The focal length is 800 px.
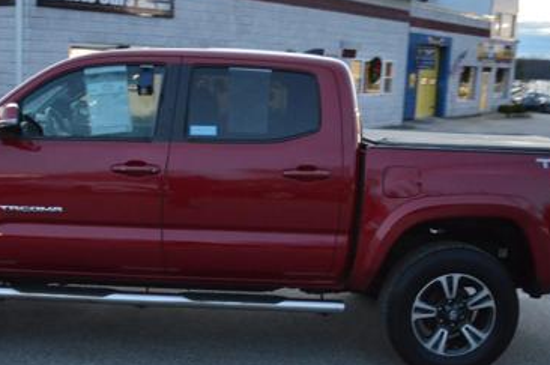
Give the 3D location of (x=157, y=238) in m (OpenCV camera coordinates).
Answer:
(-0.72, 0.34, 4.86)

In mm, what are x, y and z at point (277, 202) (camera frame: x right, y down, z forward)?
(12, 119, 4859)

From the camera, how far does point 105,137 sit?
4.88 metres

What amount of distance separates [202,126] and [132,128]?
1.41 feet

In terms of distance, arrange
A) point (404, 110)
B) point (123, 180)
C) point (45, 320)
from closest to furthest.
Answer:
point (123, 180), point (45, 320), point (404, 110)

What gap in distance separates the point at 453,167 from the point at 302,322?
1.86 meters

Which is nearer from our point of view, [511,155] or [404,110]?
[511,155]

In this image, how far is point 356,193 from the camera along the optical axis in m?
4.93

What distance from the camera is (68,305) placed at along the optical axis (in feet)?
20.1

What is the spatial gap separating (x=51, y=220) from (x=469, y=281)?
262 cm

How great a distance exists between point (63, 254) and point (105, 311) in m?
1.26

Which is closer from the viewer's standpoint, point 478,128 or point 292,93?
point 292,93

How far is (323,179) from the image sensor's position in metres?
4.87

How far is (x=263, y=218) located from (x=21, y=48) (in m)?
12.7

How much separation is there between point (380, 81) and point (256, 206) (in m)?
25.9

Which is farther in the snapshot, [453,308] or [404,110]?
[404,110]

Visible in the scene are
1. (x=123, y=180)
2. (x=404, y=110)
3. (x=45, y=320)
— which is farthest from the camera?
(x=404, y=110)

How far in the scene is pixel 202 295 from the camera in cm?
498

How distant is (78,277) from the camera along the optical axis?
5.00 m

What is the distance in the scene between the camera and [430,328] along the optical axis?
5122mm

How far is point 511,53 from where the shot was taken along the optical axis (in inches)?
1904

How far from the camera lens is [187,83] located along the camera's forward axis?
4994 millimetres

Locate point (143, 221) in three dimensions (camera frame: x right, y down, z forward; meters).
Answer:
(-0.80, 0.24, 4.85)
